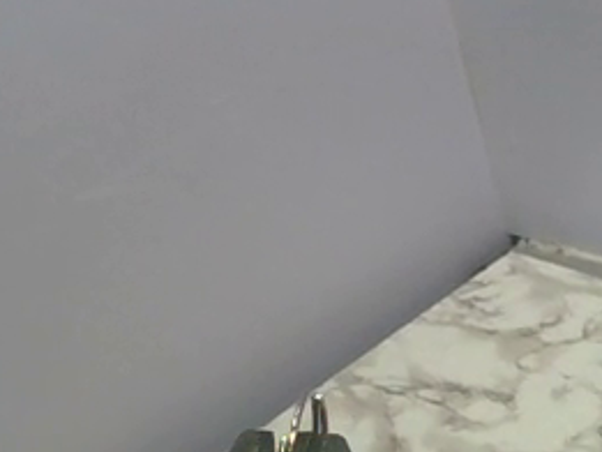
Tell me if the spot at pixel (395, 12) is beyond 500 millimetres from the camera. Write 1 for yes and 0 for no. 1
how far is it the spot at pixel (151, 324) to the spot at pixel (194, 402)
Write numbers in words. eighty-six millimetres
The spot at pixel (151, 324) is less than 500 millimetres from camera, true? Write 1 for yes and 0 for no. 0
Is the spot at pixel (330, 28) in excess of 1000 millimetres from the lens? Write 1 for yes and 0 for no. 0
